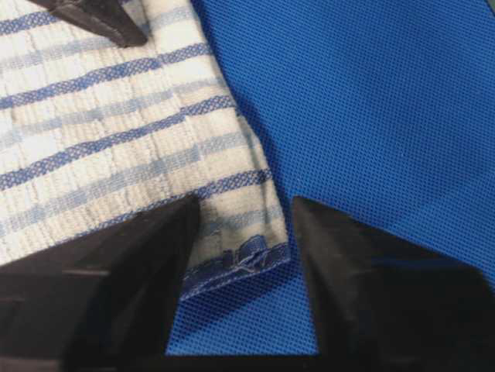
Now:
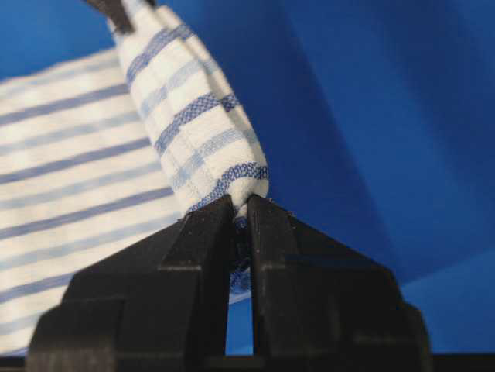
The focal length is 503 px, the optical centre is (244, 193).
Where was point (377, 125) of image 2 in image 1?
hidden
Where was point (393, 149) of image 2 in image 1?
hidden
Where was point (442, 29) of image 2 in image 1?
out of view
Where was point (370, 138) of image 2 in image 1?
hidden
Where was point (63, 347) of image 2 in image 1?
on the gripper
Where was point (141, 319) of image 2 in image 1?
on the gripper
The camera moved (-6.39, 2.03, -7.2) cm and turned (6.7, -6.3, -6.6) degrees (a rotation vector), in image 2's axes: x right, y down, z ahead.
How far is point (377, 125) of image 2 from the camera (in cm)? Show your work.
Match in image 1: hidden, so can't triangulate
Depth ~ 25.7 cm
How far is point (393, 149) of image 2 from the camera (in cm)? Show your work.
Match in image 1: hidden, so can't triangulate
Depth ~ 25.3 cm
